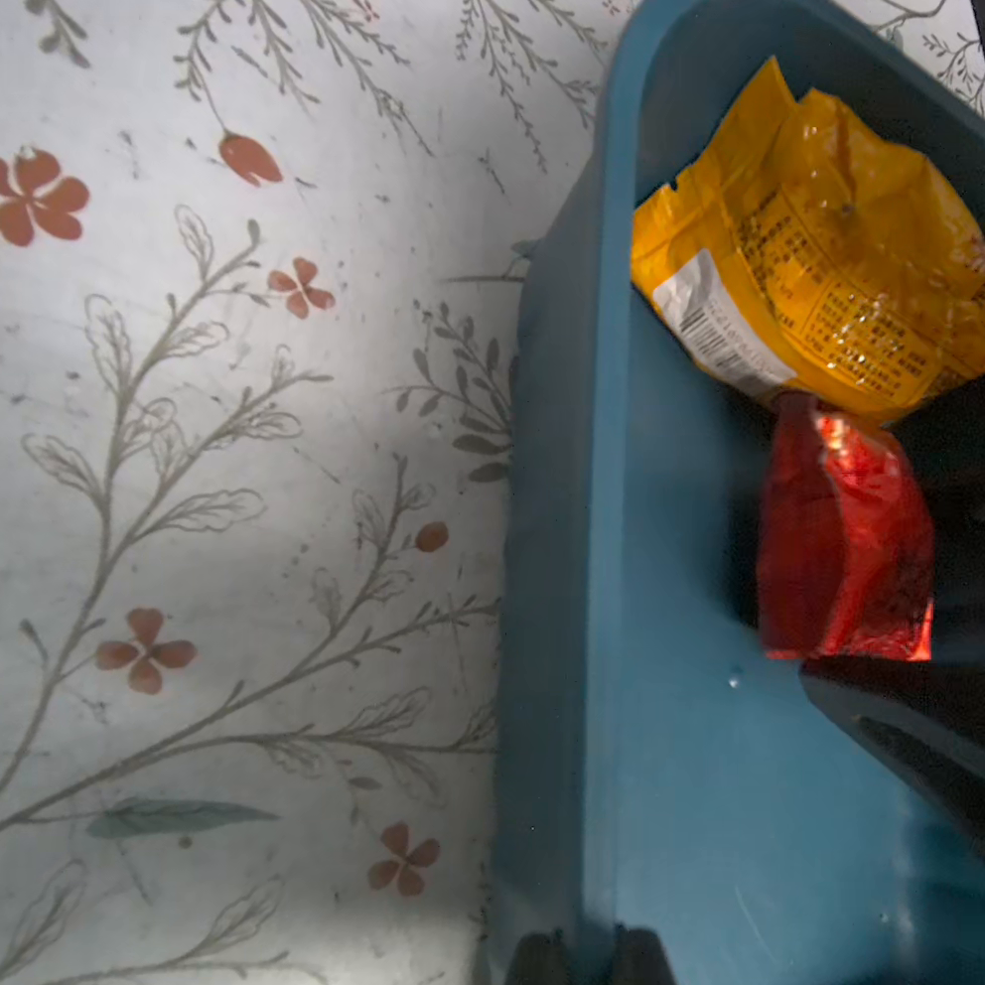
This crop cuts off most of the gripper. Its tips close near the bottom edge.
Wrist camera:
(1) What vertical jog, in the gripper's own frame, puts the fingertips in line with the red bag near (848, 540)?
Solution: Up by 1.2 in
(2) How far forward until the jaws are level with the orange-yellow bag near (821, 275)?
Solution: 4.1 in
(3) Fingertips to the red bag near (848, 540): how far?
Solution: 4.0 in
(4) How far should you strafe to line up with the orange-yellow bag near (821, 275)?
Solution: Right by 2.2 in
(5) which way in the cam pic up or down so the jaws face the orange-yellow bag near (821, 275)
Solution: Up
